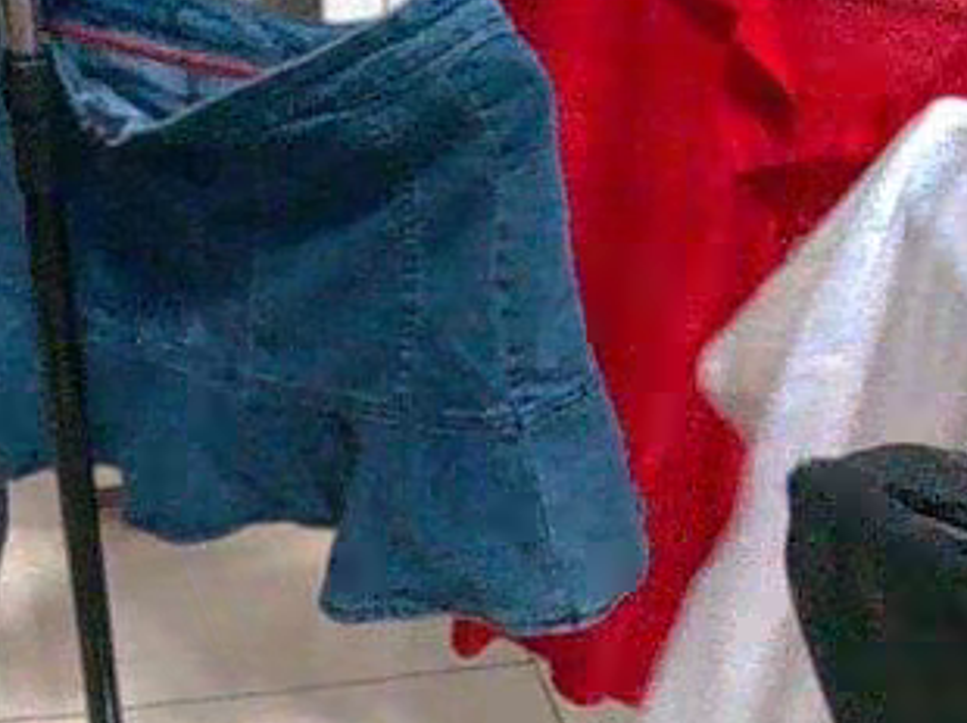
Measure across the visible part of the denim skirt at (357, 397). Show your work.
True size ≈ 30.5 cm
Endpoints: (314, 26), (383, 617)
Size in the image = √((383 - 314)² + (617 - 26)²) = 595 px
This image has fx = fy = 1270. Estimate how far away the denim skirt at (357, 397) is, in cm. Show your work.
Depth = focal length · true size / size in the image = 1270 · 30.5 / 595 = 65.1 cm
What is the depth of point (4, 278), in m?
0.725
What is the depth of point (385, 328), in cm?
62.6
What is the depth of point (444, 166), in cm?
56.8
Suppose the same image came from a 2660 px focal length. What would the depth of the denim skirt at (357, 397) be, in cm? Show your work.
Depth = focal length · true size / size in the image = 2660 · 30.5 / 595 = 136.4 cm
